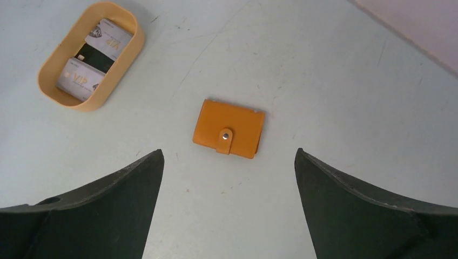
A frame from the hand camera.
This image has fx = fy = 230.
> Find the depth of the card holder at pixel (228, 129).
about 37.4 cm
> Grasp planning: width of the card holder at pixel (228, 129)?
about 10.5 cm
